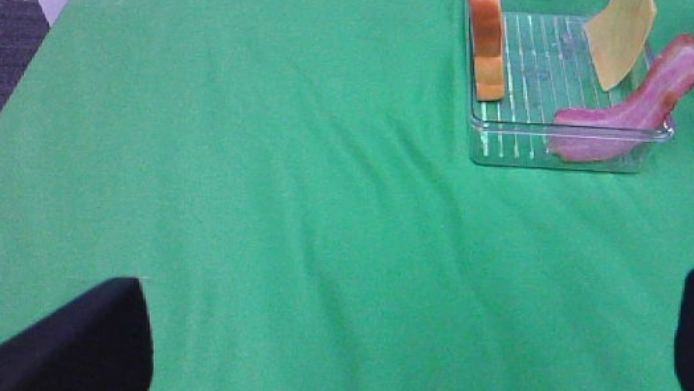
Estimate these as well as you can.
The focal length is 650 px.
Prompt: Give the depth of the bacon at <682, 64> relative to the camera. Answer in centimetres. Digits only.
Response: 42.8

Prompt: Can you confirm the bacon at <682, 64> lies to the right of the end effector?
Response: Yes

